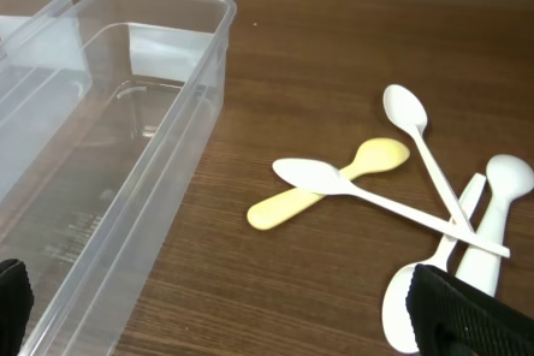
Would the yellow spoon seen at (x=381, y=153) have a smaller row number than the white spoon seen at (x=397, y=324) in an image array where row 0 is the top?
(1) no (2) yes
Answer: (2) yes
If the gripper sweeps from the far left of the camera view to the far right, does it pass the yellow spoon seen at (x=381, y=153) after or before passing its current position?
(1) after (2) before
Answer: (1) after
